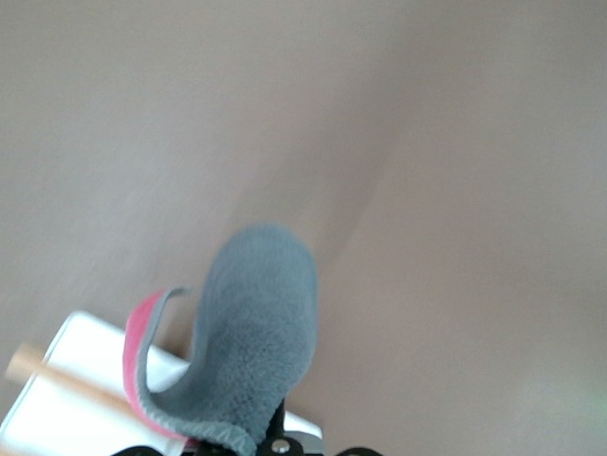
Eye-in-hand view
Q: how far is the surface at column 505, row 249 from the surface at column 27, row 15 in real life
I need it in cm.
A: ~51.2 centimeters
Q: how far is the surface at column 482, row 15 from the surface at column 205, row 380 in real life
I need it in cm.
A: ~54.7 centimeters
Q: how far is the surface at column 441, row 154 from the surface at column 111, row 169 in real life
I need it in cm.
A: ~33.0 centimeters
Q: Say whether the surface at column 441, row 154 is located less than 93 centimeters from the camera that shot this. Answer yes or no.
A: Yes
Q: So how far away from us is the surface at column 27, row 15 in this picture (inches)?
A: ~14.8 inches
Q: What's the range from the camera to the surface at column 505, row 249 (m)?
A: ~0.492 meters
